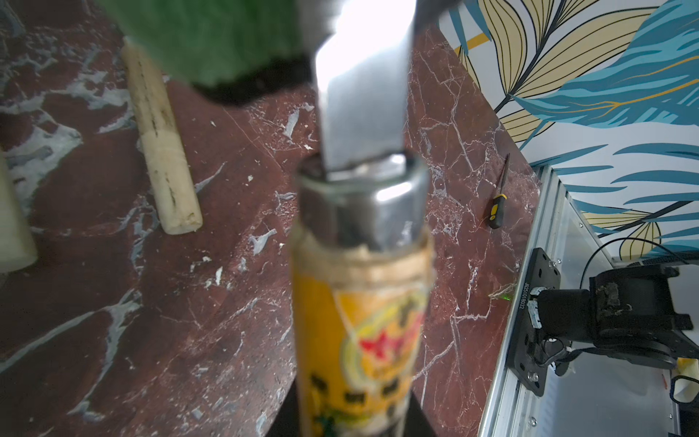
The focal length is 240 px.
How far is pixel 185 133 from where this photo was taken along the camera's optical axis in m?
0.194

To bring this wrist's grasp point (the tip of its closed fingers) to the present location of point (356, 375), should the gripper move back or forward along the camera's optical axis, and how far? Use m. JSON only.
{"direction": "back", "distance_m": 0.044}

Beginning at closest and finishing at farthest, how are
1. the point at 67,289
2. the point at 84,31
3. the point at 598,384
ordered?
the point at 67,289 → the point at 84,31 → the point at 598,384

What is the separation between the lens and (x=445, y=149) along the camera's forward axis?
1.174ft

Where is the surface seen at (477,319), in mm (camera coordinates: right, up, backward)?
(164, -121, -312)

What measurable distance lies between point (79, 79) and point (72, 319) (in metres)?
0.149

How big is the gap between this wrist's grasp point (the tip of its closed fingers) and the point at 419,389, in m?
0.203

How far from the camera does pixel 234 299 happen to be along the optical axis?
0.185 meters

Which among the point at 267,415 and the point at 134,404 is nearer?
the point at 134,404

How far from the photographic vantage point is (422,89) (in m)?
0.362

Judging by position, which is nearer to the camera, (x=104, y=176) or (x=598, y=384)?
(x=104, y=176)

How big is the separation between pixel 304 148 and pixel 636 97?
1.780 ft

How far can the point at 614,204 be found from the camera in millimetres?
507

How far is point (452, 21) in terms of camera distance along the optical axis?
0.464 meters

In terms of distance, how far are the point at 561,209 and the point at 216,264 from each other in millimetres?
623

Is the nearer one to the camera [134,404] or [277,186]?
[134,404]

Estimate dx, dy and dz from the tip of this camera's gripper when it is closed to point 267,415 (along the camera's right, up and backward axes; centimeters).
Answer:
(-6.0, -8.5, -8.4)

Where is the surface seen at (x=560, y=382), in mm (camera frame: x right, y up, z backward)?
(316, -229, -363)

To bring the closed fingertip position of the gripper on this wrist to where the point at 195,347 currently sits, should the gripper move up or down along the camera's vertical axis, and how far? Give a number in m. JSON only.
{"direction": "down", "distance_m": 0.032}

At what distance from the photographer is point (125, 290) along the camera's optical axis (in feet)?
0.512

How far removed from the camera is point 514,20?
1.368ft

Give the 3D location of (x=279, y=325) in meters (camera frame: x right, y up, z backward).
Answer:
(-0.055, -0.081, -0.196)

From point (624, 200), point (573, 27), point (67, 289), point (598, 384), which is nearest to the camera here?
point (67, 289)

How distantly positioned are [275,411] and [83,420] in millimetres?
108

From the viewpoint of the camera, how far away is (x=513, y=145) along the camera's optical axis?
46.9 centimetres

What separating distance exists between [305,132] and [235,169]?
7.9 centimetres

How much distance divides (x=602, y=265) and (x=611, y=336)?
359 millimetres
